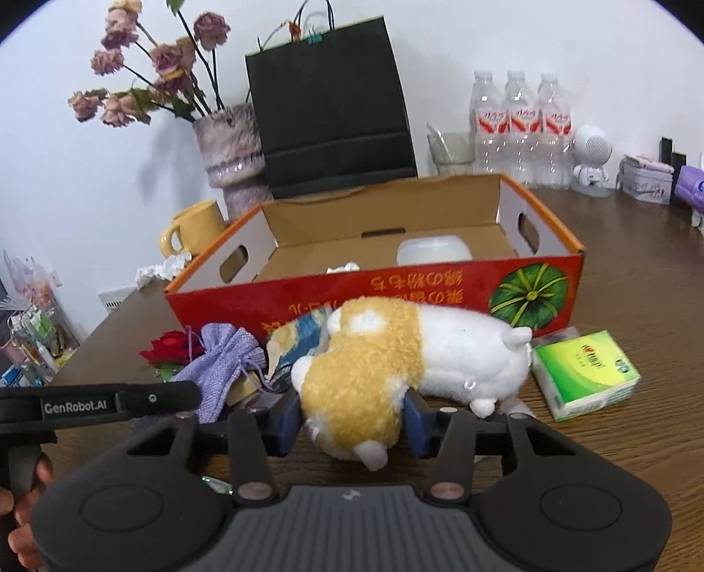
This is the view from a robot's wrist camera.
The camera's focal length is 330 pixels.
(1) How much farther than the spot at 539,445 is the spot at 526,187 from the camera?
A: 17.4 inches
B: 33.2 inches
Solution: A
